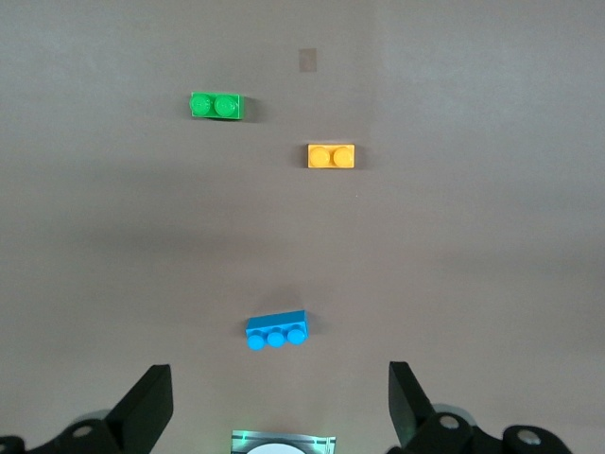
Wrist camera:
Reading this photo right to left, which comes first, the green two-stud brick @ (225, 106) or the yellow block @ (324, 155)? Return JSON. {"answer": "the yellow block"}
With left and right reversed by mistake, which of the green two-stud brick @ (225, 106) or the yellow block @ (324, 155) would be picked as 'the one on the left'? Return JSON. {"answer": "the yellow block"}
